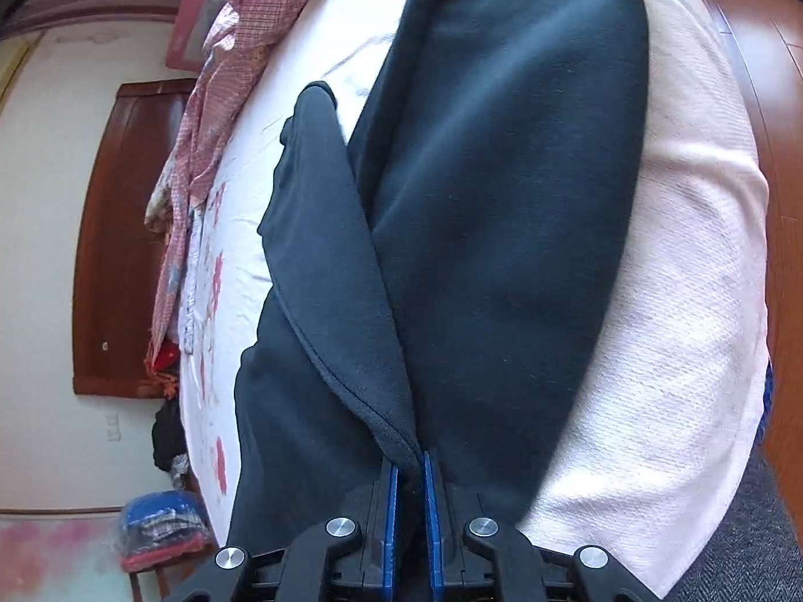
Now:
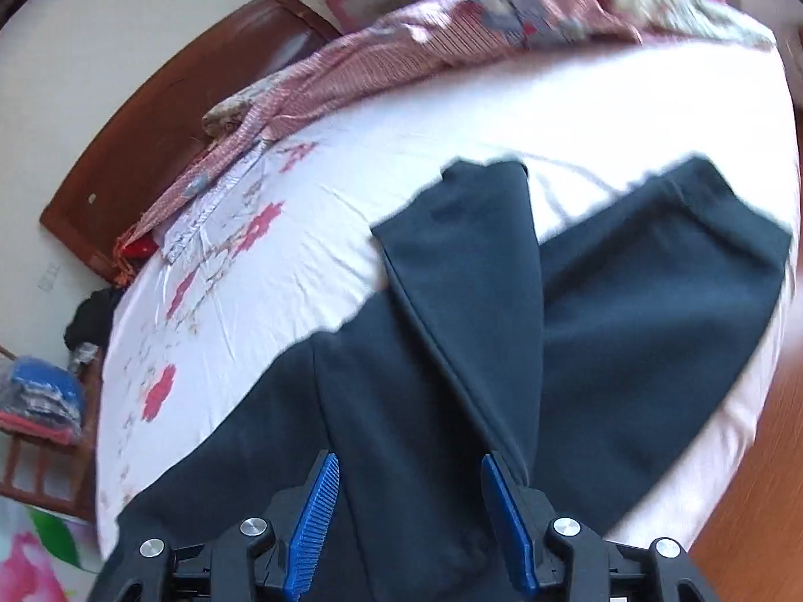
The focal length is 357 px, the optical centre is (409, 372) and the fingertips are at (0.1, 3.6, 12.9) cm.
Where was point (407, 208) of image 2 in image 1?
[272, 193]
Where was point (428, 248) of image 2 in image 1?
[280, 221]
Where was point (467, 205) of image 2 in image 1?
[293, 157]
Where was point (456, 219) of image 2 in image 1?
[291, 177]
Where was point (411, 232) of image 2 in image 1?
[273, 215]
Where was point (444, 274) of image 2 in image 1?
[286, 238]
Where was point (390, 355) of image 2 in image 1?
[283, 344]
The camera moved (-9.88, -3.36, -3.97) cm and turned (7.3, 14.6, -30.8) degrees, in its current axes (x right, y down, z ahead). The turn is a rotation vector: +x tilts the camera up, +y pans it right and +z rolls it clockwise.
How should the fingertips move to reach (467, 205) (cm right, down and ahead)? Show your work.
In image 1: (293, 157)
Lens distortion: large, but it has little effect on this depth
With the camera's turn undone = (293, 157) rotated by (-7.3, -14.6, 30.8) degrees = (321, 149)
Shift in x = 321 - 467 = -146 px
Pixels from centre = 321 - 409 = -88 px
Depth = (focal length * move right - pixels from centre * move ahead) / shift = (357 * (-9.88) - (-88) * (-3.97)) / (-146) = (-3527.16 - 349.36) / (-146) = -3876.52 / (-146) = 26.6 cm
Right of the camera ~ 4.7 cm
Down from the camera ~ -13.7 cm
Offset = (right, down, depth) - fingertips = (4.7, -13.7, 26.6) - (0.1, 3.6, 12.9) = (4.6, -17.3, 13.7) cm
Is that point where the fingertips would close? no
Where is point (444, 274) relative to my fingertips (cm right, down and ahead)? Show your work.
In image 1: (286, 238)
Lens distortion: large, but it has little effect on this depth
With the camera's turn undone = (286, 238) rotated by (-7.3, -14.6, 30.8) degrees = (270, 206)
Shift in x = 270 - 444 = -174 px
Pixels from centre = 270 - 409 = -139 px
Depth = (focal length * move right - pixels from centre * move ahead) / shift = (357 * (-9.88) - (-139) * (-3.97)) / (-174) = (-3527.16 - 551.83) / (-174) = -4078.99 / (-174) = 23.4 cm
Right of the camera ~ 2.4 cm
Down from the camera ~ -6.6 cm
Offset = (right, down, depth) - fingertips = (2.4, -6.6, 23.4) - (0.1, 3.6, 12.9) = (2.3, -10.2, 10.5) cm
Is that point where the fingertips would close? no
